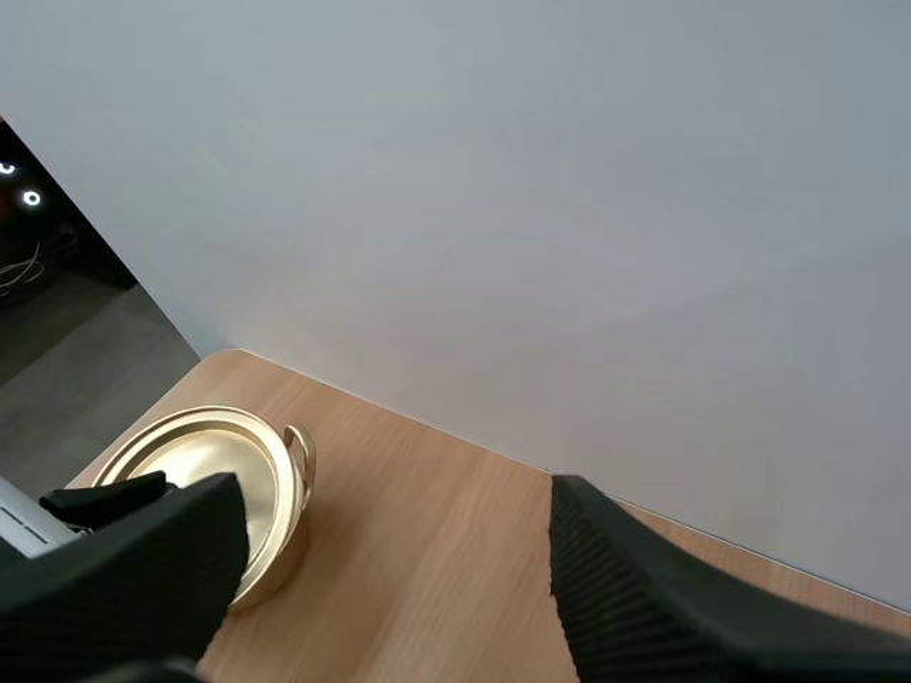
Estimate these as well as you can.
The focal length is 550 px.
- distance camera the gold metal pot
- 42.8 cm
